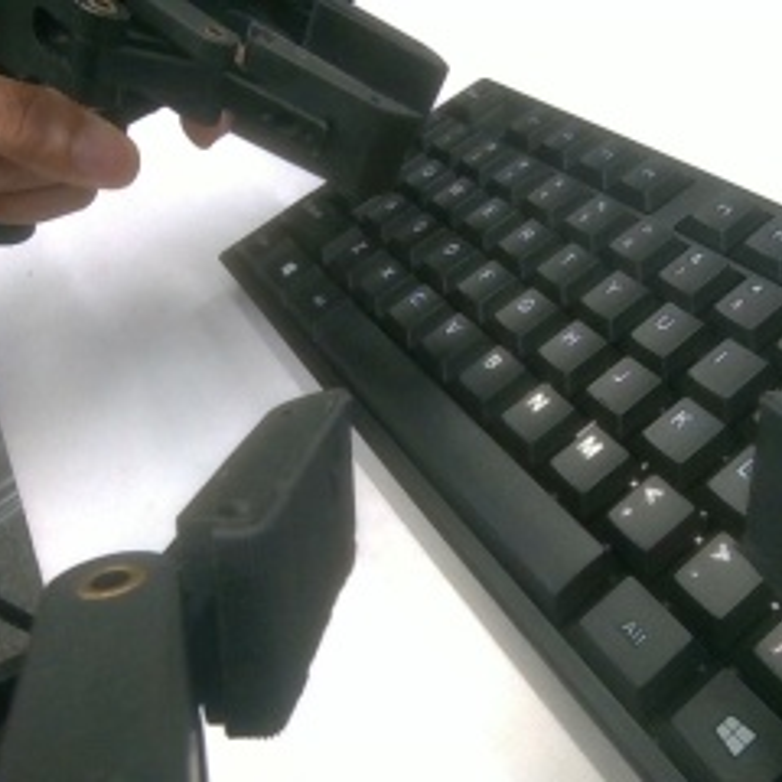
**Would the space bar turn out too wide for fingers spreading to 3 cm?**
No

**Should the space bar go down or up in the frame in order to reach the keyboard seen at (562, 301)?**
Up

